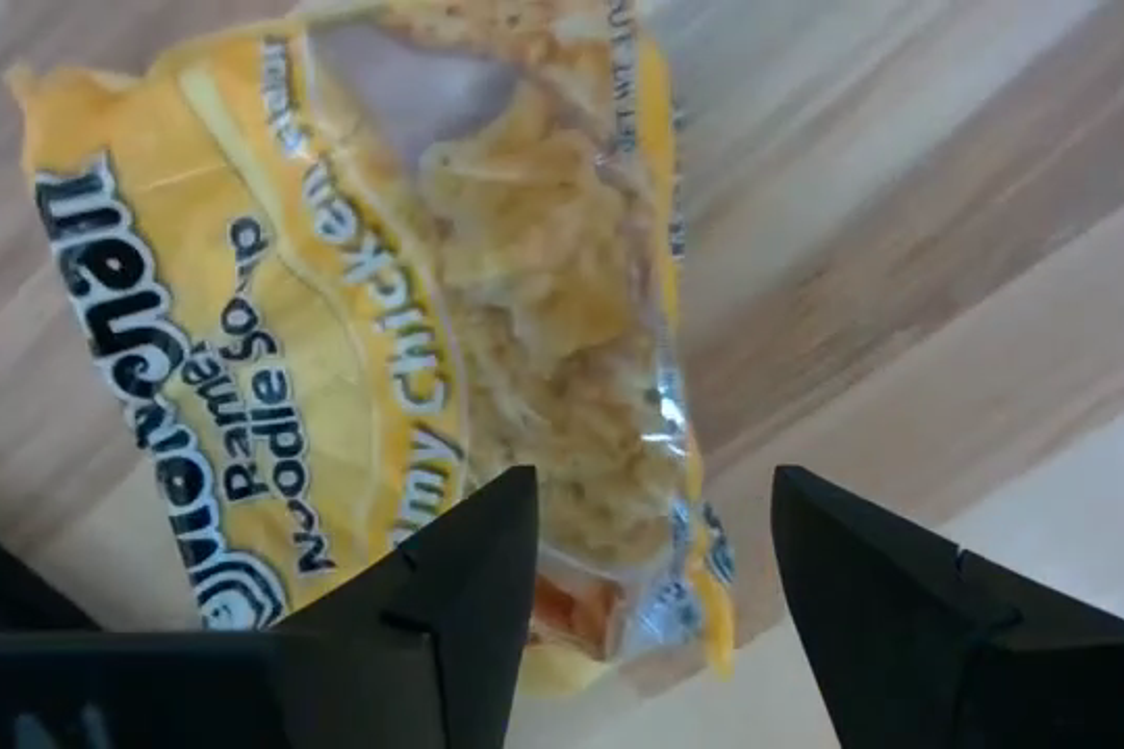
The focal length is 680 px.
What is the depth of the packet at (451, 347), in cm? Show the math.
True span ≈ 9.7 cm
Edge pixels: (115, 393), (675, 318)
Span in pixels = √((675 - 115)² + (393 - 318)²) = 565 px
Distance from the camera = focal length × true span / span in pixels = 680 × 9.7 / 565 = 11.7 cm
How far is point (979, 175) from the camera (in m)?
0.135
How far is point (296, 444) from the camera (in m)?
0.118
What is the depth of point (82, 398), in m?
0.153
